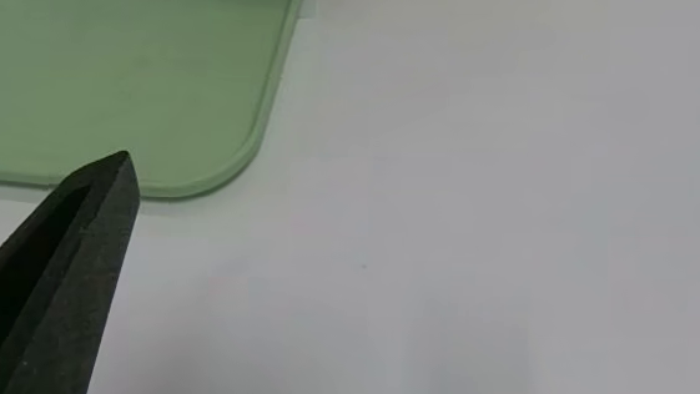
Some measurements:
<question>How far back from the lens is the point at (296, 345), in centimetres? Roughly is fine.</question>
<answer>I'd say 28 cm.</answer>
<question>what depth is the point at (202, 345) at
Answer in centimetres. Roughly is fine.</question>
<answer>Depth: 28 cm.</answer>
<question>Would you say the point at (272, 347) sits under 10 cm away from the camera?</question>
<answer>no</answer>
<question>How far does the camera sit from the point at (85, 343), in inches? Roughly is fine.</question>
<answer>4 in from the camera.</answer>
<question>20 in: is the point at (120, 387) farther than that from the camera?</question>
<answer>no</answer>
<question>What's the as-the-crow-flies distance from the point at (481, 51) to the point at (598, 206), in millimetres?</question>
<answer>Roughly 88 mm.</answer>
